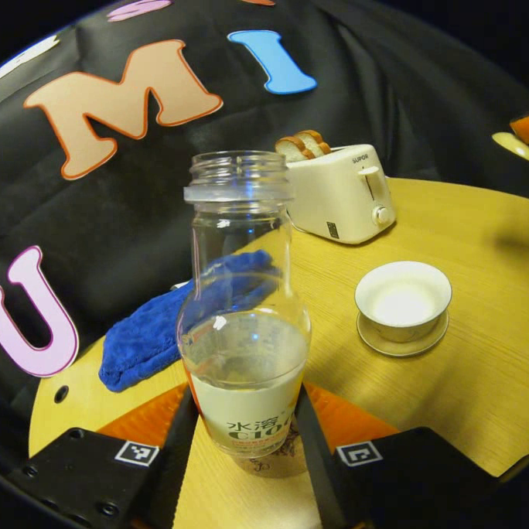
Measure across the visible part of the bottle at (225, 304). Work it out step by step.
Actual span ~ 4.7 cm
Opposite edges: (183, 304), (303, 304)
Span in the image = 303 - 183 = 120 px
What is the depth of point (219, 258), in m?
0.083
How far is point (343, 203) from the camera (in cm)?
31.0
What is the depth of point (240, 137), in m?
0.429
